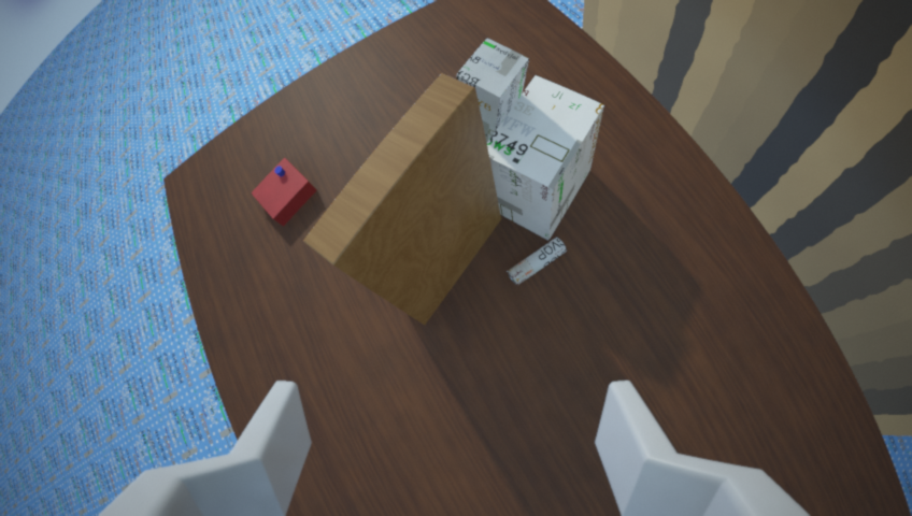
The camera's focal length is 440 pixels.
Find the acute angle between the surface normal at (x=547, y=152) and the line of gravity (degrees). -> 0
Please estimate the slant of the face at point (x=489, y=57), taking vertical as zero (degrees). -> 80
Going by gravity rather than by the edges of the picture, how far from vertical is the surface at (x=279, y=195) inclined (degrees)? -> 90
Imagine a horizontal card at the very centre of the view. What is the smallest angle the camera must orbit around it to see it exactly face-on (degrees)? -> 20
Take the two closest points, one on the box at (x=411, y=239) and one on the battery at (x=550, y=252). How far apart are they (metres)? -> 0.041
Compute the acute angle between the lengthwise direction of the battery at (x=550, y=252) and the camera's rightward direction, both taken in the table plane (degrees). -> 33
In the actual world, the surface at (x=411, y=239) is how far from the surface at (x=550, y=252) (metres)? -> 0.183
